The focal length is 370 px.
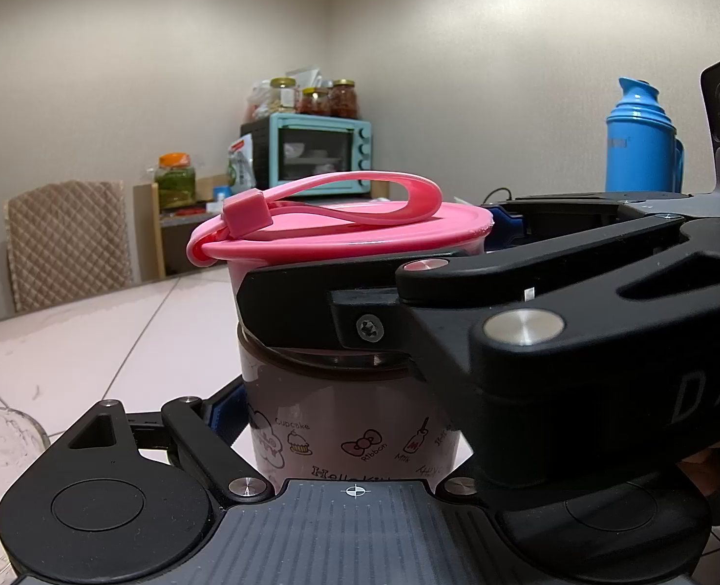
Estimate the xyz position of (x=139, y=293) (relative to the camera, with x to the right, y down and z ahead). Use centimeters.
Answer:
(-31.7, 0.2, 45.9)

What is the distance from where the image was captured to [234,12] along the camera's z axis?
1068 mm

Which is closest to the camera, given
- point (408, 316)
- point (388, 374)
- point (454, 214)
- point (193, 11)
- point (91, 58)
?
point (408, 316)

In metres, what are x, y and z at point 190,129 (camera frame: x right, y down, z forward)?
(-0.602, -0.580, 1.110)

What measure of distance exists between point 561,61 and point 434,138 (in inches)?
20.34

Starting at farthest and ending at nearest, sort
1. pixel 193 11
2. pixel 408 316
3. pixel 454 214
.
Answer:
pixel 193 11 → pixel 454 214 → pixel 408 316

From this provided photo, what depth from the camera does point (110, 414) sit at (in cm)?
8.3

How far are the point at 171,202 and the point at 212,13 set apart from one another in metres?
0.78

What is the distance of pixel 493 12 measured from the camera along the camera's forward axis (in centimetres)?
85.8

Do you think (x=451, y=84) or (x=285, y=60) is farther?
(x=285, y=60)

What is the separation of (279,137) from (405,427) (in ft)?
3.86

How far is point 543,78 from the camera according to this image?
0.82 m

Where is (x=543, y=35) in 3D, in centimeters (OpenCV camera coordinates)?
(54.1, -75.0, 77.4)

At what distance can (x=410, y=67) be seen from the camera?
44.88 inches

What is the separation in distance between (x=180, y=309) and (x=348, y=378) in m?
0.39

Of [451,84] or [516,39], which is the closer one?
[516,39]

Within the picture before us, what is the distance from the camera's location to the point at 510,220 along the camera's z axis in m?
0.13

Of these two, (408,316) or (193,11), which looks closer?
(408,316)

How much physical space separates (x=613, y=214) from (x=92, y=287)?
119.4 cm

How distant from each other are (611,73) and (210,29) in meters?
1.35

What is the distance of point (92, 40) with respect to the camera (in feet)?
2.47

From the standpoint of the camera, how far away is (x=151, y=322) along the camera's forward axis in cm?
37.1

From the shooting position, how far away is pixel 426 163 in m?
1.20
